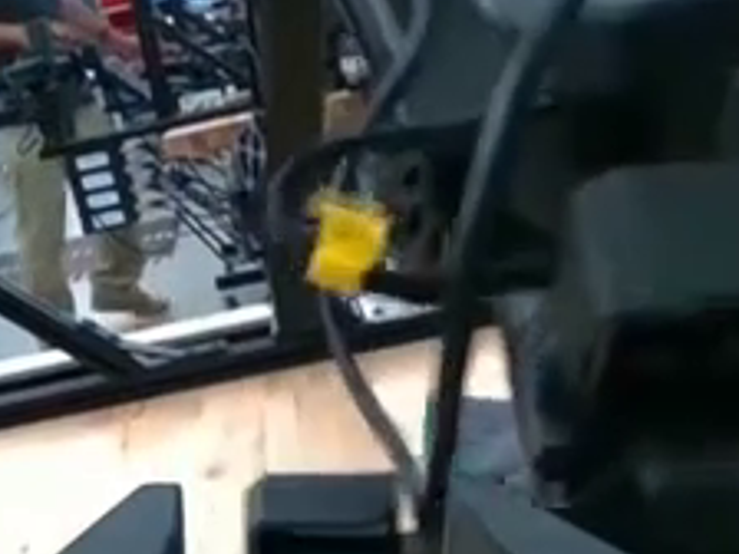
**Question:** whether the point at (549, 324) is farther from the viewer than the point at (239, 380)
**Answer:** nope

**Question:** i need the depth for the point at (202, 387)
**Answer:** approximately 771 mm

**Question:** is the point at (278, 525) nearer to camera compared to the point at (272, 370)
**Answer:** yep

